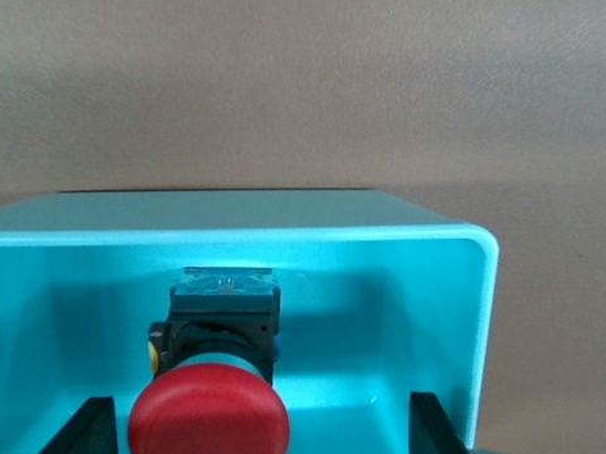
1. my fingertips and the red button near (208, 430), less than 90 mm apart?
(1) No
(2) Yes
(2) Yes
